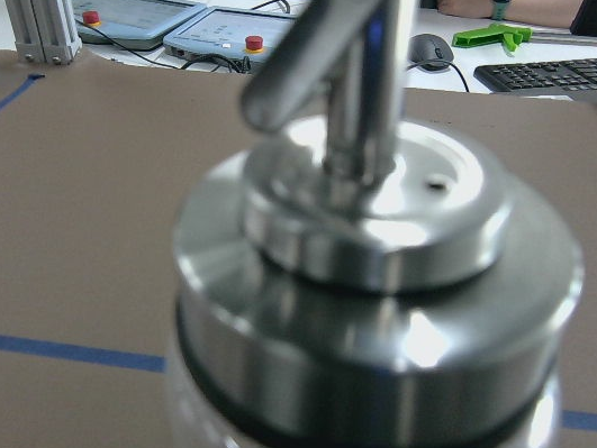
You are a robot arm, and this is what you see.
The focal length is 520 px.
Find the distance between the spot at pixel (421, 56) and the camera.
~89.7 centimetres
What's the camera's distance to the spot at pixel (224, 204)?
~14.4 centimetres
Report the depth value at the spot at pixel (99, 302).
~31.6 centimetres
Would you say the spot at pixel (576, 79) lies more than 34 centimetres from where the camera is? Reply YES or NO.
YES
